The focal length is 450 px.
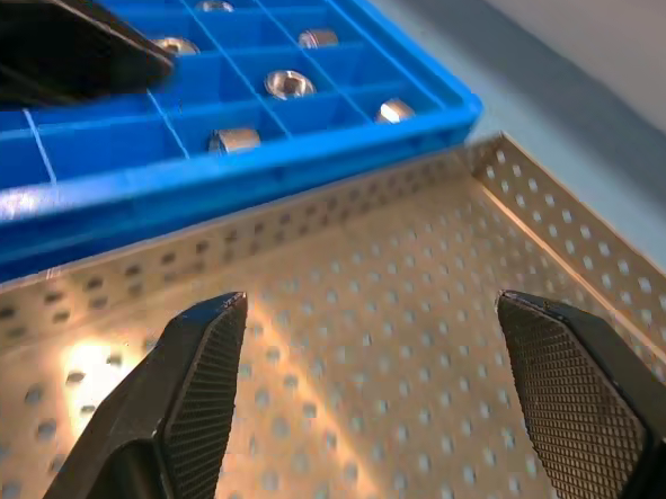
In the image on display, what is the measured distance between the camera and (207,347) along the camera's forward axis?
7.4 cm

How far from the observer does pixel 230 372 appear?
0.087m

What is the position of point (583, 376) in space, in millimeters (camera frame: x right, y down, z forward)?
(40, 20, 72)

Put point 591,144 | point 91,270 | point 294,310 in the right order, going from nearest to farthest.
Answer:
1. point 91,270
2. point 294,310
3. point 591,144

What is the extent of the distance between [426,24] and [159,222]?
0.429 m

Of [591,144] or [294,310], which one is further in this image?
[591,144]

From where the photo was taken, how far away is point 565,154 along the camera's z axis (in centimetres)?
39.5

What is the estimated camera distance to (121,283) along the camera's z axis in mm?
191

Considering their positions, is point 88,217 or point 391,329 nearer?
point 88,217

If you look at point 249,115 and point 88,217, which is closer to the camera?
point 88,217

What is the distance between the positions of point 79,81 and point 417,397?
0.622 feet

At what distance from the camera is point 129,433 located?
0.057 meters

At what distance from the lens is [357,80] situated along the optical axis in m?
0.354

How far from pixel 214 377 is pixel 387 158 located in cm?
21.5

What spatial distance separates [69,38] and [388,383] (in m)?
0.187

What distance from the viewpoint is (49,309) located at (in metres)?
0.176

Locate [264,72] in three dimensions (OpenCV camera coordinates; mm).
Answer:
(-48, -123, 311)

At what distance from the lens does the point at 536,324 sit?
0.087 metres

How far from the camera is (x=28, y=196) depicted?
6.33 inches

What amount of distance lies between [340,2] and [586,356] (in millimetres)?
362

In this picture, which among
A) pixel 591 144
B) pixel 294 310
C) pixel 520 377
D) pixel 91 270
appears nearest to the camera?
pixel 520 377

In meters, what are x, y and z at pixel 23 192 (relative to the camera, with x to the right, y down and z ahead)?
(-0.114, -0.021, 0.161)

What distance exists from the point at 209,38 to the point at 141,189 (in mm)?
166
